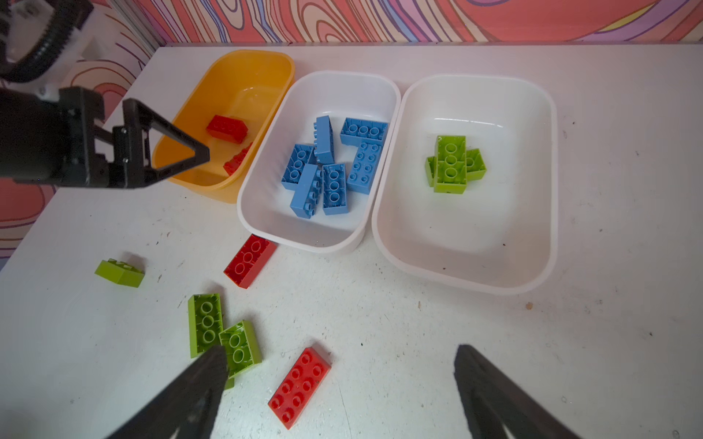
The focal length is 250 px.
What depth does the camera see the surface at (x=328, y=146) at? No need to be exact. It's roughly 34 centimetres from the lens.
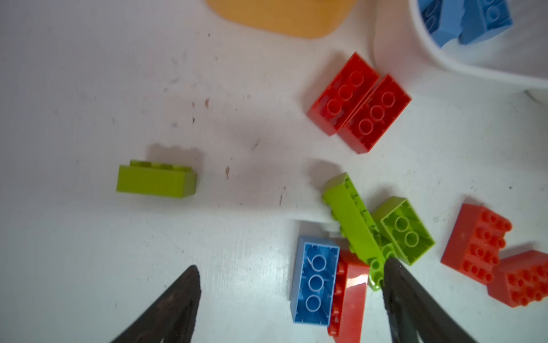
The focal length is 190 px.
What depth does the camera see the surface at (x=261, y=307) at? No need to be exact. It's roughly 18 centimetres from the lens.
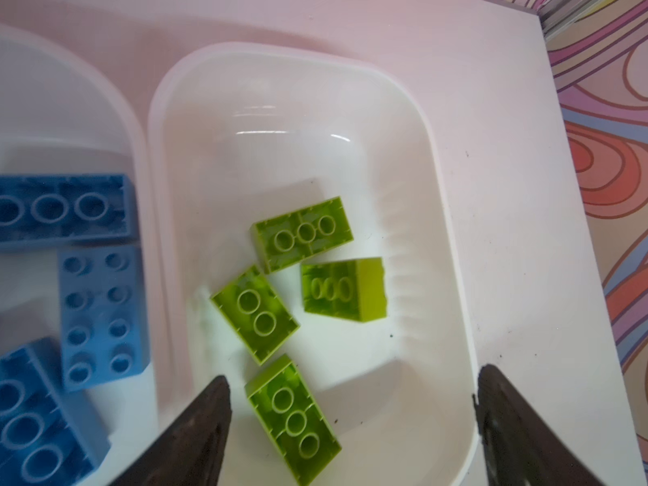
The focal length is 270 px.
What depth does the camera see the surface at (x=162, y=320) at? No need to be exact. It's roughly 11 centimetres from the lens.
